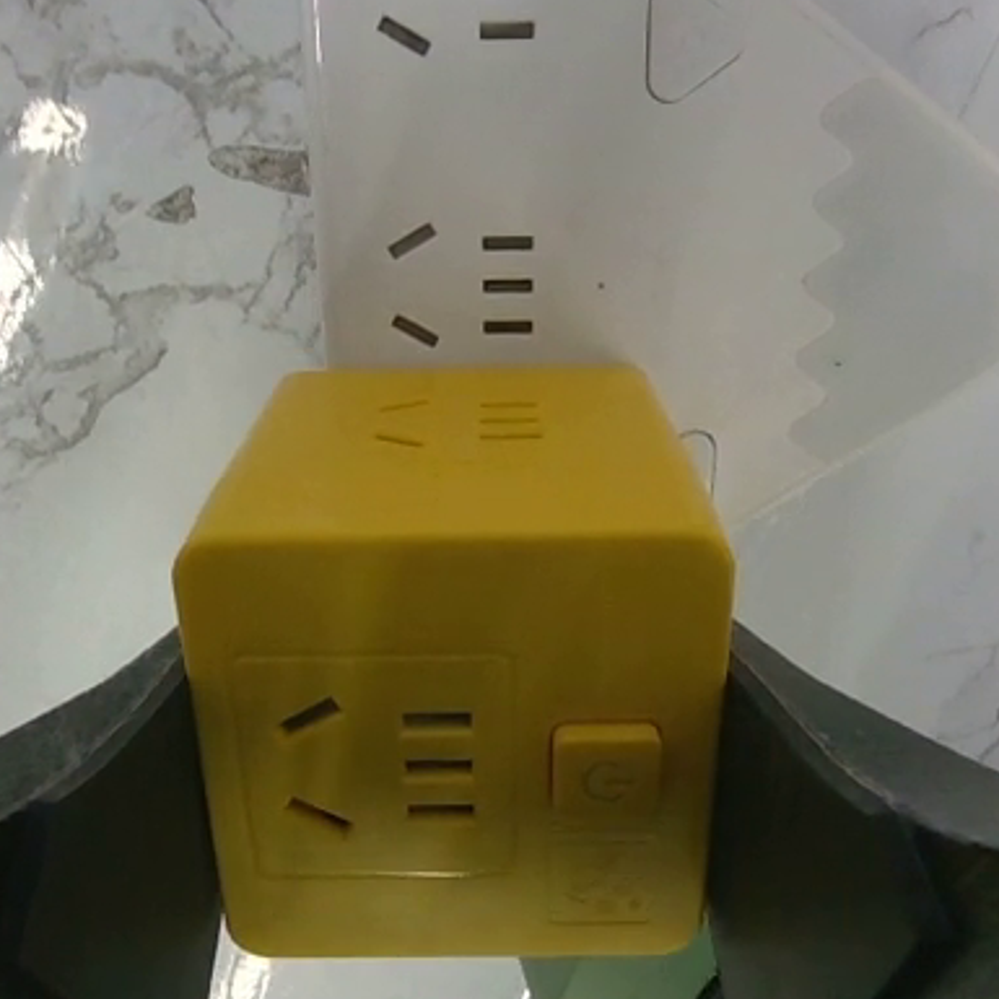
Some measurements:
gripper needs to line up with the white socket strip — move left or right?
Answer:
right
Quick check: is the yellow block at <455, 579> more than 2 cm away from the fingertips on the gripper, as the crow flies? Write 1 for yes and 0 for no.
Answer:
1
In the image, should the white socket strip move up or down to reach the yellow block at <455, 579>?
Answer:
down
